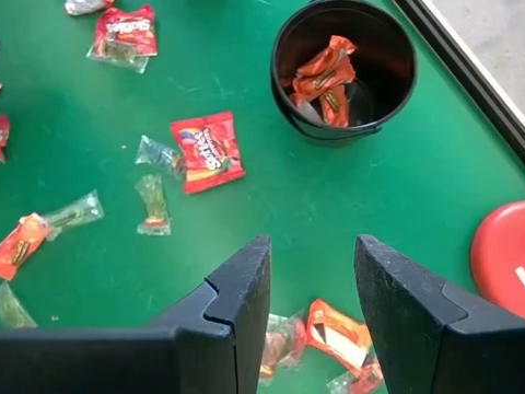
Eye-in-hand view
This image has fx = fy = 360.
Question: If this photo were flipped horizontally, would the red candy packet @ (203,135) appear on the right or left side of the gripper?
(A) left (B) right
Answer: B

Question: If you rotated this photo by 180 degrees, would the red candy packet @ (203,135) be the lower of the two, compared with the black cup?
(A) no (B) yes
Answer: A

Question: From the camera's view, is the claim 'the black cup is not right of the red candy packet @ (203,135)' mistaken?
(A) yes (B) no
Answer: A

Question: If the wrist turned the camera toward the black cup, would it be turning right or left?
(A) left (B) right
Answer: B

